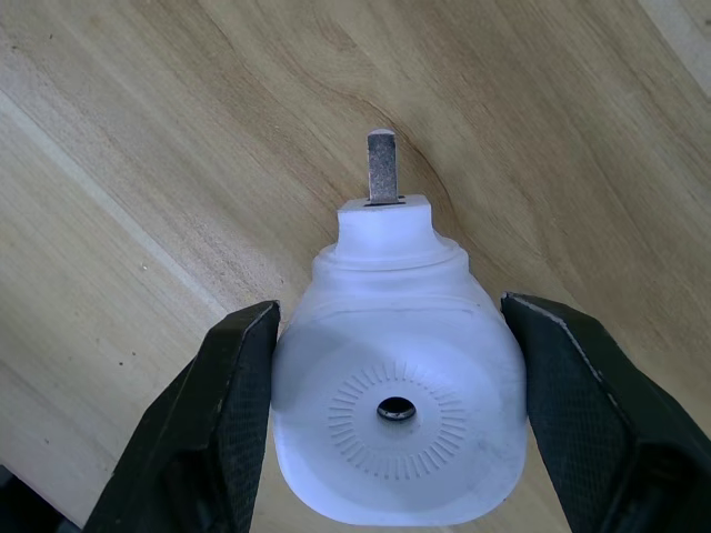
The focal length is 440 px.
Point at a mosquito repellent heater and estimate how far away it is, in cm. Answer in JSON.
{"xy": [398, 394], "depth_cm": 8.7}
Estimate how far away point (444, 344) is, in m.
0.084
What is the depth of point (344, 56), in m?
0.110
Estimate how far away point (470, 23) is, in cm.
10.7
